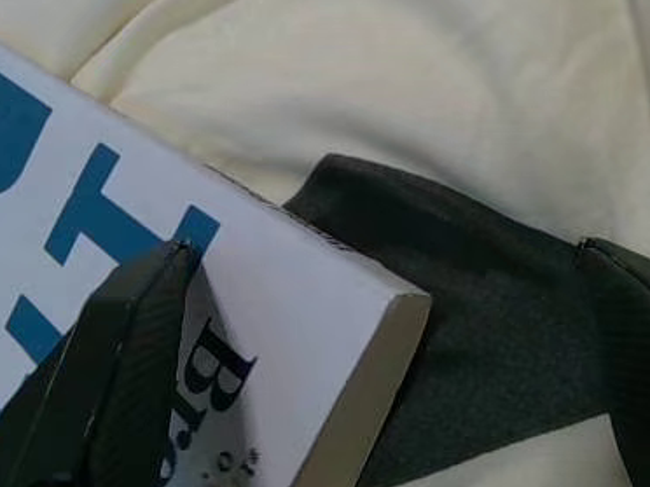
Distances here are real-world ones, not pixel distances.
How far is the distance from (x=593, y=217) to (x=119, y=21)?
0.371ft

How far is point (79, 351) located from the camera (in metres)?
0.08

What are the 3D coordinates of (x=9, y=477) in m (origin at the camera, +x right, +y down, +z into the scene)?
(-0.030, 0.022, 0.068)

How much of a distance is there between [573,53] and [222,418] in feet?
0.26

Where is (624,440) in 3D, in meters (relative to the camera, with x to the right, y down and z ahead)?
(0.038, 0.025, 0.093)

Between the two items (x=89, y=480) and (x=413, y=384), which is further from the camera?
(x=413, y=384)

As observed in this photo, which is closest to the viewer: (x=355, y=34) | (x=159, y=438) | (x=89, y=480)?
(x=89, y=480)

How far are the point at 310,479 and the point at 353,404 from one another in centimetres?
1.1

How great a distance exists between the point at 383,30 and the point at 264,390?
0.219ft

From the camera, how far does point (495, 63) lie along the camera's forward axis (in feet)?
0.38

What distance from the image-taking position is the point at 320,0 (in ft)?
0.45

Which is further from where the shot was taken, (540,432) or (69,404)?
(540,432)

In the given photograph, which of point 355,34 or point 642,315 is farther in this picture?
point 355,34

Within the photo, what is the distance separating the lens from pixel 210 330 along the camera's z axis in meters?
0.11

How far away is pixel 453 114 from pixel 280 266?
40 mm

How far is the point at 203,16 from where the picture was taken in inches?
5.94

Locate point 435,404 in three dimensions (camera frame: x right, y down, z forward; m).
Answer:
(0.017, 0.024, 0.108)

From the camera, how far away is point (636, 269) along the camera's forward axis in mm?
90

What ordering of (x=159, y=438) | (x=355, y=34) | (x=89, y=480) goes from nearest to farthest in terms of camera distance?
(x=89, y=480)
(x=159, y=438)
(x=355, y=34)

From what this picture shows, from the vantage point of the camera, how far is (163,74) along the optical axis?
15.0 cm

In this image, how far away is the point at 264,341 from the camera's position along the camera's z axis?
0.10 metres

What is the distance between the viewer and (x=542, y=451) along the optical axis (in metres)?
0.10

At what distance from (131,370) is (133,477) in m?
0.01
